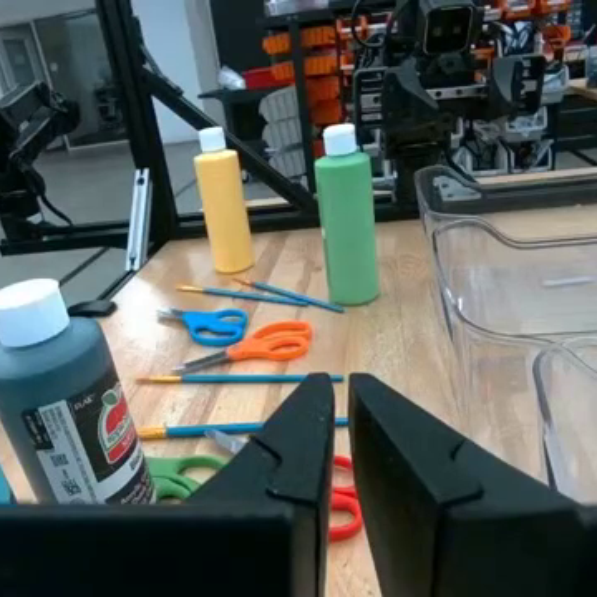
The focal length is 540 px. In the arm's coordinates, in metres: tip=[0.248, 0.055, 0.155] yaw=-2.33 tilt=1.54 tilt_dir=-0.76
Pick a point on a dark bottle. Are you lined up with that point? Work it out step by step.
Dark bottle: pixel (47, 372)
Going straight down, the gripper lands: below the picture
Error right in the picture ≈ -0.105 m
Error up in the picture ≈ 0.082 m
Picture right, in the arm's axes = (cos(yaw), sin(yaw)) = (cos(-2.33), sin(-2.33)) = (-0.688, -0.725)
Picture up, in the arm's axes = (-sin(yaw), cos(yaw)) = (0.725, -0.688)
Move = error right · picture right + error up · picture up = -0.105 · (-0.688, -0.725) + 0.082 · (0.725, -0.688) = (0.132, 0.020) m
Goal = tip + move = (0.248, 0.055) + (0.132, 0.020) = (0.380, 0.075) m
Distance to move = √(0.132² + 0.020²) = 0.134 m
Lined up (within 0.02 m)? 0.134 ≥ 0.02, so no
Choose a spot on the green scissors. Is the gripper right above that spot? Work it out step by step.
Green scissors: pixel (166, 470)
Going straight down, the gripper lands: below the picture
Error right in the picture ≈ -0.106 m
Error up in the picture ≈ 0.167 m
Picture right, in the arm's axes = (cos(yaw), sin(yaw)) = (cos(-2.33), sin(-2.33)) = (-0.688, -0.725)
Picture up, in the arm's axes = (-sin(yaw), cos(yaw)) = (0.725, -0.688)
Move = error right · picture right + error up · picture up = -0.106 · (-0.688, -0.725) + 0.167 · (0.725, -0.688) = (0.194, -0.038) m
Goal = tip + move = (0.248, 0.055) + (0.194, -0.038) = (0.442, 0.017) m
Distance to move = √(0.194² + (-0.038)²) = 0.198 m
Lined up (within 0.02 m)? 0.198 ≥ 0.02, so no
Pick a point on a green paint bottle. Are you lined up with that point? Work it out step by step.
Green paint bottle: pixel (342, 168)
Going straight down, the gripper lands: below the picture
Error right in the picture ≈ 0.037 m
Error up in the picture ≈ 0.369 m
Picture right, in the arm's axes = (cos(yaw), sin(yaw)) = (cos(-2.33), sin(-2.33)) = (-0.688, -0.725)
Picture up, in the arm's axes = (-sin(yaw), cos(yaw)) = (0.725, -0.688)
Move = error right · picture right + error up · picture up = 0.037 · (-0.688, -0.725) + 0.369 · (0.725, -0.688) = (0.242, -0.281) m
Goal = tip + move = (0.248, 0.055) + (0.242, -0.281) = (0.490, -0.226) m
Distance to move = √(0.242² + (-0.281)²) = 0.371 m
Lined up (within 0.02 m)? 0.371 ≥ 0.02, so no
